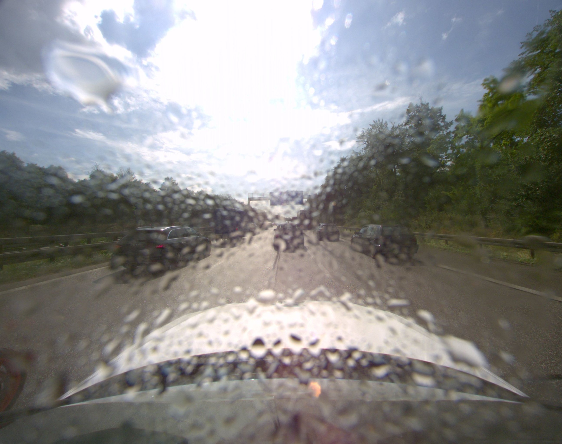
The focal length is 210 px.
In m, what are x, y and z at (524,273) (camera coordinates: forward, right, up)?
(5.79, 6.60, -1.44)

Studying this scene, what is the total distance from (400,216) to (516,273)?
63.8 ft

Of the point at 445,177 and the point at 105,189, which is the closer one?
the point at 445,177

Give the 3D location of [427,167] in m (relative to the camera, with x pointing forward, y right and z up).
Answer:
(21.15, 14.36, 5.29)

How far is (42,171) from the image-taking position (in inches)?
1759

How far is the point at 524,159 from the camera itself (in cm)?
1116

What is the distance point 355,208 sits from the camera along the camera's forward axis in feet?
138

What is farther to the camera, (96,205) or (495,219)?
(96,205)

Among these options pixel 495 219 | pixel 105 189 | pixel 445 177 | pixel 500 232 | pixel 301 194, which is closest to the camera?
pixel 500 232

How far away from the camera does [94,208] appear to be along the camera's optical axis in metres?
58.9

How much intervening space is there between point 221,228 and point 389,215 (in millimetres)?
21034

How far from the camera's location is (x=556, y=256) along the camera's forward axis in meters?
8.58

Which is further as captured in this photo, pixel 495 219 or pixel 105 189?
pixel 105 189

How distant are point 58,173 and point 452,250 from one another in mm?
81984

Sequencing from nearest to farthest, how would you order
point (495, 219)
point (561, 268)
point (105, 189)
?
point (561, 268) → point (495, 219) → point (105, 189)

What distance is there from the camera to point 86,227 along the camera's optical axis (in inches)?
2143

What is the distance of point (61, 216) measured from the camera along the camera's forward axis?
60.1 m

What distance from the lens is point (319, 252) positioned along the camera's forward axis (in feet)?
33.9

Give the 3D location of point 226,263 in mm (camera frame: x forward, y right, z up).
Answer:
(7804, -2185, -1574)

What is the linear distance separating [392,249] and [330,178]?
149 feet

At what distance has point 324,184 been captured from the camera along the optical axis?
71.9 meters

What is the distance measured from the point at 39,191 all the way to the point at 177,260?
58.3m

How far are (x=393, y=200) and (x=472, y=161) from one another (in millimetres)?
14803
